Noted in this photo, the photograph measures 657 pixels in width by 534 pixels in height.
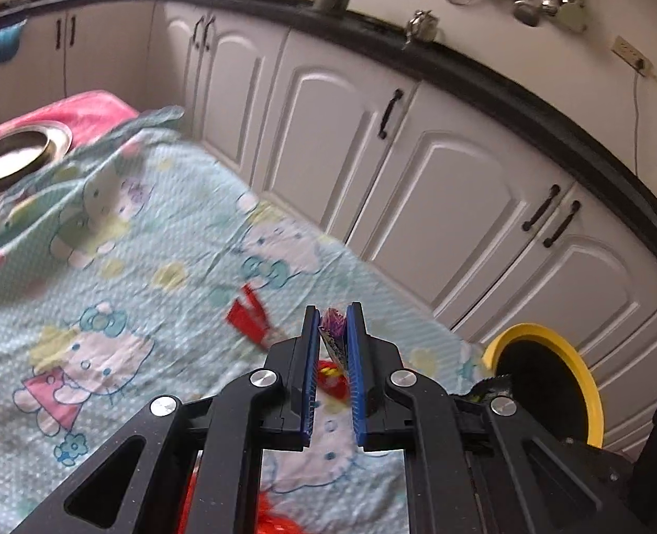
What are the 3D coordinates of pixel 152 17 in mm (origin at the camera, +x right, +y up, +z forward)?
(-778, 1061, 923)

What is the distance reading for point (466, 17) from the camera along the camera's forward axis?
0.823 meters

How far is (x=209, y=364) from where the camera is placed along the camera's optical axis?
22.0 cm

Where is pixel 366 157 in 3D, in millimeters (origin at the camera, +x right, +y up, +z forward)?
(94, 270, 761)

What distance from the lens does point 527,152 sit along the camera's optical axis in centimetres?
52.9

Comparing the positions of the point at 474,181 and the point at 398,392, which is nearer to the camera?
the point at 398,392

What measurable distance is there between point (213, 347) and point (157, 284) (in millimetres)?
74

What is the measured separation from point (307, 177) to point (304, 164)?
1.63 inches

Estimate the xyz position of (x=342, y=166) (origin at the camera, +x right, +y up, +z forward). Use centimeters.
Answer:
(3.6, 26.3, 81.5)

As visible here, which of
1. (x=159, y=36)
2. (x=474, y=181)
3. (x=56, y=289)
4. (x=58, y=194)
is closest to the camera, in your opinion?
(x=56, y=289)

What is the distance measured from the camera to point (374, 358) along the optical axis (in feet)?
0.305

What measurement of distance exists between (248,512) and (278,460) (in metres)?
0.170

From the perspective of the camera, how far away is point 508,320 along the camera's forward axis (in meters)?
0.734

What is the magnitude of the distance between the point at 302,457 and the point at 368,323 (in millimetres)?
138

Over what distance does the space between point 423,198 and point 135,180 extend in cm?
61.4

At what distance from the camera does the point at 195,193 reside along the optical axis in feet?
1.071

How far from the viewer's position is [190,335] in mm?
229

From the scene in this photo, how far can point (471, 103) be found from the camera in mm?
542

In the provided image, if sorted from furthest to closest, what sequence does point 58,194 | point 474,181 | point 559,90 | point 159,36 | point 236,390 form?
1. point 159,36
2. point 559,90
3. point 474,181
4. point 58,194
5. point 236,390

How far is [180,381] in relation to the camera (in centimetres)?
20.3

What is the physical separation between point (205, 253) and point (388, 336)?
0.611 feet

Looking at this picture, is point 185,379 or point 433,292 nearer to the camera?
point 185,379

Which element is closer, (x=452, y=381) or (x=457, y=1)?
(x=452, y=381)
